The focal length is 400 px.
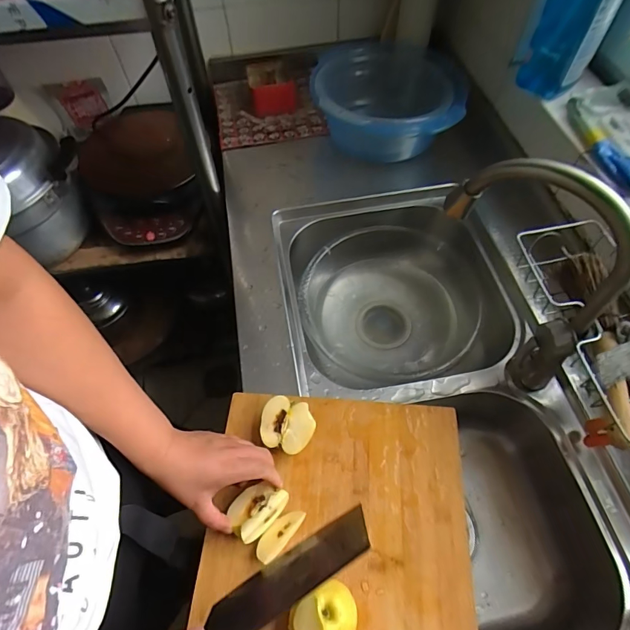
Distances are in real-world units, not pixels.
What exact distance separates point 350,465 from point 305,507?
72mm

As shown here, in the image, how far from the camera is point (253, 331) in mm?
615

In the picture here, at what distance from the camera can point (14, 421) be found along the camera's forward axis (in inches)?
7.92

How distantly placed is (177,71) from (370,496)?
618mm

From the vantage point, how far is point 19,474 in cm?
20.1

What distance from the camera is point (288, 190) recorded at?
75.7 cm

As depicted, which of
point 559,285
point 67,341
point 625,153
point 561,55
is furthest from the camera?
point 561,55

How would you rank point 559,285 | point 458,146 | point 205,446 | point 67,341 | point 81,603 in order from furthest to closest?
point 458,146 → point 559,285 → point 205,446 → point 67,341 → point 81,603

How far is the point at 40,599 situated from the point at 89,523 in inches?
2.14

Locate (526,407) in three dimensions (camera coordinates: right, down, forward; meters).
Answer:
(0.298, 0.131, 0.566)

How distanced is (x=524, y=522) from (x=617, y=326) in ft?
1.063

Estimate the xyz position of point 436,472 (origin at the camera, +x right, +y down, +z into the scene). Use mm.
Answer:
(147, 190, 486)

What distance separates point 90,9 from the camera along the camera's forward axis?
0.463m

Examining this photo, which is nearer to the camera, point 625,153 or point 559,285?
point 559,285

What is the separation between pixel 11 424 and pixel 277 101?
0.834 metres

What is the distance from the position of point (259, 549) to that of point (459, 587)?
0.706 ft

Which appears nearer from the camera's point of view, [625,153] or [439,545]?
[439,545]

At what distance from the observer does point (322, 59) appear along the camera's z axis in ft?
2.662

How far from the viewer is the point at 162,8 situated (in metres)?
0.484

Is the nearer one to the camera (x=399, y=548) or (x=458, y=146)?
(x=399, y=548)

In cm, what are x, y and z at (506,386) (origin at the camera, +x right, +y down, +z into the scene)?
(28.2, 10.5, 59.2)

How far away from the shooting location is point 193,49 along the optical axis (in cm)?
81.5

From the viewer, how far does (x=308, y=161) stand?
78.8 cm
